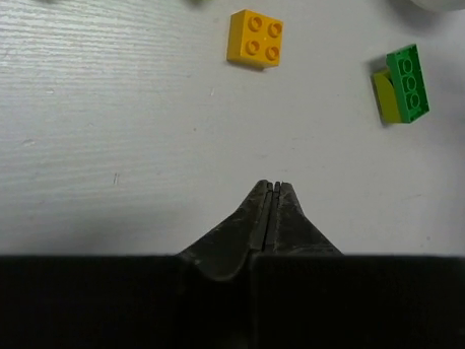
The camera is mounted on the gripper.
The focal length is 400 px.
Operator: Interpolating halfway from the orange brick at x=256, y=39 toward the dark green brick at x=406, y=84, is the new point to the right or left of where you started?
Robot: Right
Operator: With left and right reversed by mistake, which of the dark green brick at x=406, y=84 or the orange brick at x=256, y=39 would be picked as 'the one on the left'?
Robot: The dark green brick
